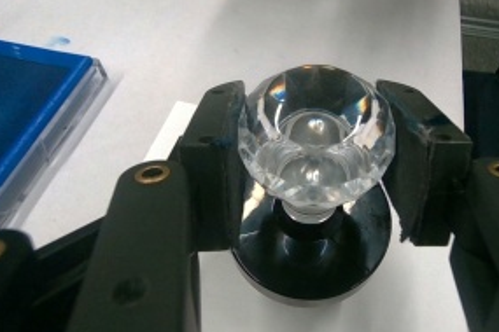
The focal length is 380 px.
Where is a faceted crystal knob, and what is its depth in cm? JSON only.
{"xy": [312, 156], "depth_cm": 8.1}
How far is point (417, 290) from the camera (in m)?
0.144
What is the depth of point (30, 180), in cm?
16.5
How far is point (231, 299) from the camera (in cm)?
14.2
